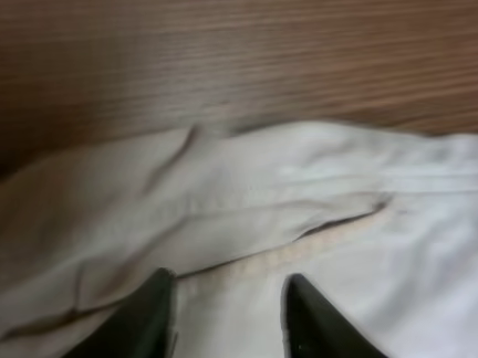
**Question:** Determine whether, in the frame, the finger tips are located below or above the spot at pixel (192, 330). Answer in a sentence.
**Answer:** In the frame, the finger tips are above the spot at pixel (192, 330).

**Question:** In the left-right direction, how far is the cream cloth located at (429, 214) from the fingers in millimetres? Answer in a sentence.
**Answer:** To be in line with the cream cloth located at (429, 214), the fingertips should slide 107 mm right.

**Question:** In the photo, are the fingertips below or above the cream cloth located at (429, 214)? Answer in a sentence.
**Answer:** The fingertips appear below the cream cloth located at (429, 214) in the photo.

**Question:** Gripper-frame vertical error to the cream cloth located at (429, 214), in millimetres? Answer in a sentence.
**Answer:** The up/down move of the end effector in its own frame that lines it up with the cream cloth located at (429, 214) is 39 mm down.

